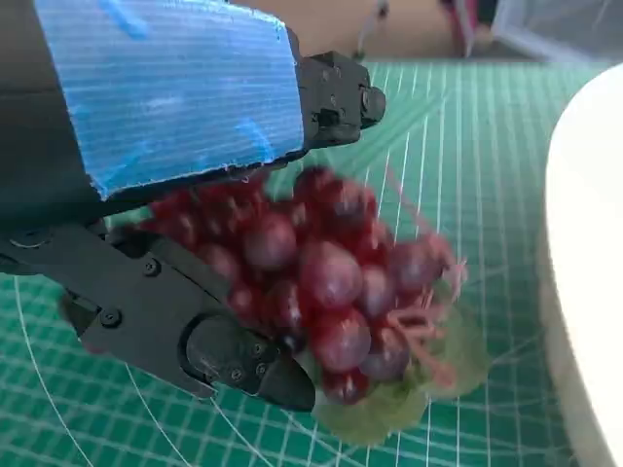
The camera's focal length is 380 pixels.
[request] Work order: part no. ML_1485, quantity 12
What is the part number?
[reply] ML_1485
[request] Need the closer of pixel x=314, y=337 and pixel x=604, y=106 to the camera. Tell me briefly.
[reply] Going with pixel x=314, y=337.
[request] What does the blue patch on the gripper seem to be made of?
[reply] Adhesive tape
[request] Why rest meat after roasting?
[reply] Resting lets the juices settle so less runs out when it is carved.
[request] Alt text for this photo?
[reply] Robot gripper over a bunch of red grapes
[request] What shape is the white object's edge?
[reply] Curved, like part of a circle
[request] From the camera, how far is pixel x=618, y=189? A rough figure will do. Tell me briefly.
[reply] Roughly 6 in from the viewpoint.
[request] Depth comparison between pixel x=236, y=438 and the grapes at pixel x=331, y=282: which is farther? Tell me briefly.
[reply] The farther one is pixel x=236, y=438.
